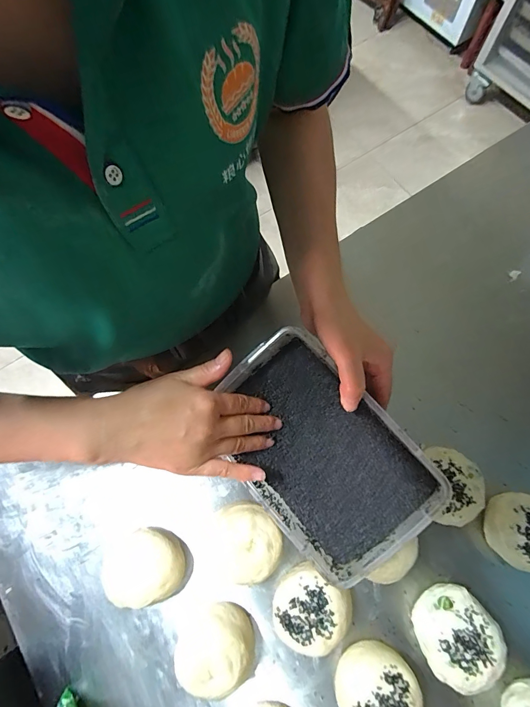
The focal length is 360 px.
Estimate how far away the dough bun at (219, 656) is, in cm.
36.2
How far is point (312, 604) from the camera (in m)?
0.356
